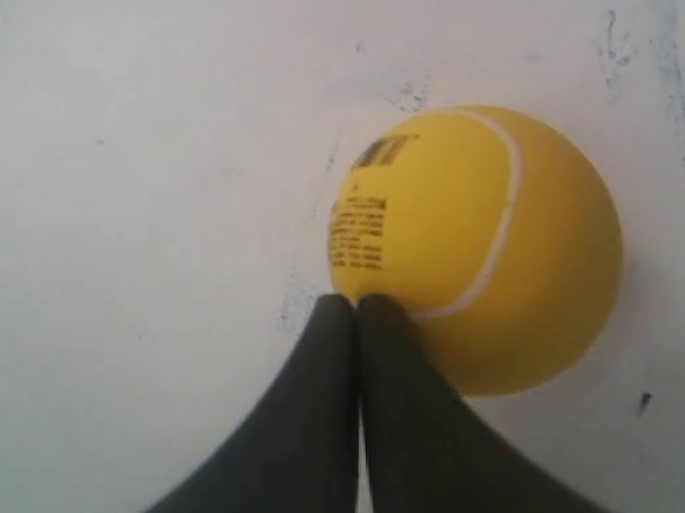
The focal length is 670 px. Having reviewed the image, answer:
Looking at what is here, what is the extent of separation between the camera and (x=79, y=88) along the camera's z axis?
0.177 meters

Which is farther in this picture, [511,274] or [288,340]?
[288,340]

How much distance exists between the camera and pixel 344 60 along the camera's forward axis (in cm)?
16.7

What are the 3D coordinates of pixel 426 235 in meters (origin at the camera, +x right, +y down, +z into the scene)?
(0.015, -0.004, 0.118)

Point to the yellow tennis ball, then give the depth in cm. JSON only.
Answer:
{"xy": [482, 247], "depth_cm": 11.5}

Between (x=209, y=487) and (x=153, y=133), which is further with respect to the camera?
(x=153, y=133)

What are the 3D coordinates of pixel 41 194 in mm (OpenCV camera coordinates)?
(-81, -17, 182)

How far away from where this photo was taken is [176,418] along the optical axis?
0.184 meters

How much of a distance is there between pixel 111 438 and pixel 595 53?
0.523 feet

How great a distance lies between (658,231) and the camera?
16.2cm

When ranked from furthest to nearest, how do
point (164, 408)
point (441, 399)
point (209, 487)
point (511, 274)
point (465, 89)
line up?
point (164, 408), point (465, 89), point (511, 274), point (441, 399), point (209, 487)

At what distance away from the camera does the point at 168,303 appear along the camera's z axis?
0.181 meters

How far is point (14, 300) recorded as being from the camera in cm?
18.6

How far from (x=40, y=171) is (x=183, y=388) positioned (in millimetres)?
70

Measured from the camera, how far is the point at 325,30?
0.547 feet

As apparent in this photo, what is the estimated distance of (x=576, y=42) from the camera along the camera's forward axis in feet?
0.522

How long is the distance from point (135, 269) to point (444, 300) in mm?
96
